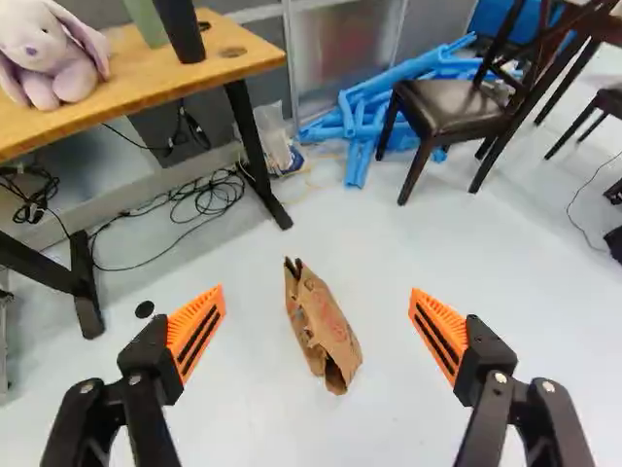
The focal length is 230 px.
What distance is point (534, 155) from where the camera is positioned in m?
1.460

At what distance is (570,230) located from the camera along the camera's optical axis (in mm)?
1137

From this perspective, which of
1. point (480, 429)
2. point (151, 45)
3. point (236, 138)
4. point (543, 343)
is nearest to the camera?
point (480, 429)

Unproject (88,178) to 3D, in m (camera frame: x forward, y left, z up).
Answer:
(1.035, 1.047, 0.294)

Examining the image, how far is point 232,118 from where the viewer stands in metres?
1.227

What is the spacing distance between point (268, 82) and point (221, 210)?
72.5 cm

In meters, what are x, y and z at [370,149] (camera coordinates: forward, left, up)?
(1.349, -0.298, 0.545)

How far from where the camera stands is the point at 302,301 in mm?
643

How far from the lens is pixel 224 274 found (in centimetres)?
102.4

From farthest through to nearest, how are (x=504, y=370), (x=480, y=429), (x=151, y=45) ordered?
(x=151, y=45) > (x=504, y=370) > (x=480, y=429)

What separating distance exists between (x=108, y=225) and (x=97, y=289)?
375 millimetres

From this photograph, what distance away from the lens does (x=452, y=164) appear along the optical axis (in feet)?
4.631

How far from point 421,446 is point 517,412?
0.840 meters

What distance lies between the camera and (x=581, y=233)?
1126 millimetres

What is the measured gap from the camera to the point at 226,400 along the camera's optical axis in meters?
0.773

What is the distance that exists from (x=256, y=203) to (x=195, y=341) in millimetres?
1178

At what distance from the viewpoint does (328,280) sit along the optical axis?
3.302ft

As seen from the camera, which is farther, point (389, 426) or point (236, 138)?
point (236, 138)

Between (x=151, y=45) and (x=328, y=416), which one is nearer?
(x=151, y=45)

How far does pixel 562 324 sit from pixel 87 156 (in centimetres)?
207.6

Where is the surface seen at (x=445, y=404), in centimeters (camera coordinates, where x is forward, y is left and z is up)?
(76.0, -41.8, -53.4)

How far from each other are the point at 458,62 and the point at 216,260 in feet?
6.073

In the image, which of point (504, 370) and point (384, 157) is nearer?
point (504, 370)
